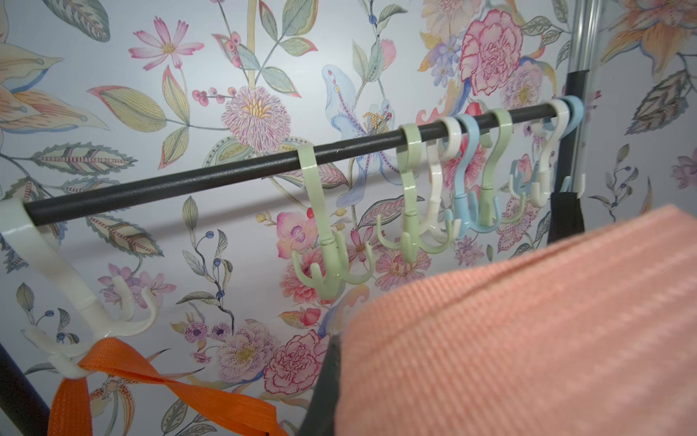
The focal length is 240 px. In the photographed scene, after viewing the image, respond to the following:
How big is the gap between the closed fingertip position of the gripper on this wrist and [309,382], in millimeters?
534

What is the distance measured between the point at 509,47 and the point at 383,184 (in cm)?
38.9

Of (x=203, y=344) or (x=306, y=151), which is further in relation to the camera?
(x=203, y=344)

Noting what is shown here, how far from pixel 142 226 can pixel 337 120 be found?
1.133 feet

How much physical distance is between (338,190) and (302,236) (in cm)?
10.5

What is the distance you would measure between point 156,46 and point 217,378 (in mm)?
518

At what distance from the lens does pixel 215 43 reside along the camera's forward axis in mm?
348

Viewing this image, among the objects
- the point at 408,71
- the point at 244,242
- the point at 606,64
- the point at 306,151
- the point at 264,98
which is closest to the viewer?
the point at 306,151

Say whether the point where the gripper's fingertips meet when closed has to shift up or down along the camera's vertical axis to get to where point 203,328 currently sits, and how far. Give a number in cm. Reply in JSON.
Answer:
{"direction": "down", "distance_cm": 14.1}

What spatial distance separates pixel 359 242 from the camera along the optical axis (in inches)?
19.89

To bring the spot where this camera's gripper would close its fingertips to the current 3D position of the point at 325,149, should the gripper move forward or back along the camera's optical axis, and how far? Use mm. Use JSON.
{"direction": "forward", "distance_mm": 114}

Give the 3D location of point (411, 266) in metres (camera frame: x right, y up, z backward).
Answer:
(0.155, -0.117, -0.572)

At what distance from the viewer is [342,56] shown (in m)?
0.412

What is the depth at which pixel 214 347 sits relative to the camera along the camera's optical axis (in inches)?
17.49

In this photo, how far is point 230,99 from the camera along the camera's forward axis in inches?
14.59

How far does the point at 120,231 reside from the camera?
357mm

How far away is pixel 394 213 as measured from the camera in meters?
0.520

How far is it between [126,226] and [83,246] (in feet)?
0.184

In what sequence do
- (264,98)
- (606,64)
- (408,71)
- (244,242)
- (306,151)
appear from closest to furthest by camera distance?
(306,151) < (264,98) < (244,242) < (408,71) < (606,64)

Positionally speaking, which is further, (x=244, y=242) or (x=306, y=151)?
(x=244, y=242)

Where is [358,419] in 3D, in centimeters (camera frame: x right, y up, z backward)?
(0.3, -4.8, -6.0)

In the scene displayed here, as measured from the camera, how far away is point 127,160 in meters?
0.342

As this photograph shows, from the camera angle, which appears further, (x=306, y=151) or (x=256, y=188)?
(x=256, y=188)

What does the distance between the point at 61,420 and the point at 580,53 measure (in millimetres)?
964

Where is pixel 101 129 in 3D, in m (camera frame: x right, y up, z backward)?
(-0.324, 0.103, -0.324)

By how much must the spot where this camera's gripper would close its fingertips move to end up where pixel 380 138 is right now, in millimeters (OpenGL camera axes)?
(33, 115, -133)

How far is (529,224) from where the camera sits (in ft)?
2.214
